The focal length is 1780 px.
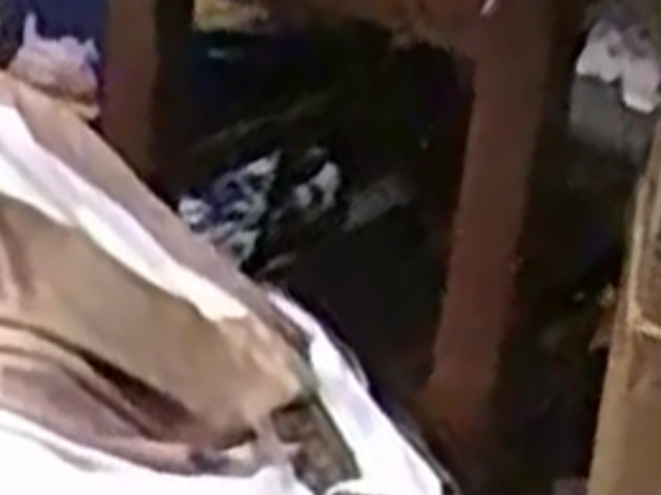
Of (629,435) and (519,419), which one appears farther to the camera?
(519,419)

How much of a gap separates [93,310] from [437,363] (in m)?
0.384

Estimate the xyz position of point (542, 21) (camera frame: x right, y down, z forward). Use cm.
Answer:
(13.7, -14.6, 114.4)

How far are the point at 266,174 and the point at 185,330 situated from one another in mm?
434

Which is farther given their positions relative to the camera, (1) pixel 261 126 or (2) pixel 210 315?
(1) pixel 261 126

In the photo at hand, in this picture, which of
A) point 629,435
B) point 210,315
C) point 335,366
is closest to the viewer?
point 629,435

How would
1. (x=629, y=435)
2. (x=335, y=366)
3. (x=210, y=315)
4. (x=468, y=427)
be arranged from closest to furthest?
(x=629, y=435)
(x=210, y=315)
(x=335, y=366)
(x=468, y=427)

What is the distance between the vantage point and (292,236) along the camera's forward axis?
56.94 inches

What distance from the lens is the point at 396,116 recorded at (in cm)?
136.0

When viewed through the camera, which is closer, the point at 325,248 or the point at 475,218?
the point at 475,218

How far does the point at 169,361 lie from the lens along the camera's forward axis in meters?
1.004

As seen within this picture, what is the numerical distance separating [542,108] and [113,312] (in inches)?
12.92

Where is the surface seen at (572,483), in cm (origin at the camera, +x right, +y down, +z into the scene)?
(17.7, 17.3, 128.5)

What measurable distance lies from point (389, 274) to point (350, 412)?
10.02 inches

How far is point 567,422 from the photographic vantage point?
135.2cm

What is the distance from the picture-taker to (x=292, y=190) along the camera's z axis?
1.442 meters

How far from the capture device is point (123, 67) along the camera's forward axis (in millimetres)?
1303

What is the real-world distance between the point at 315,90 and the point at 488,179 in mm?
234

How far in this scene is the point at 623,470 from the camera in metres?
0.971

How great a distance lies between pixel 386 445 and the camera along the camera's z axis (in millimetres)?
1106

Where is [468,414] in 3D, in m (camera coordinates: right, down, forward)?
(0.103, 0.125, 1.324)

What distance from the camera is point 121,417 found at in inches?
37.55

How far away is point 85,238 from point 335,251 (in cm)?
41.2
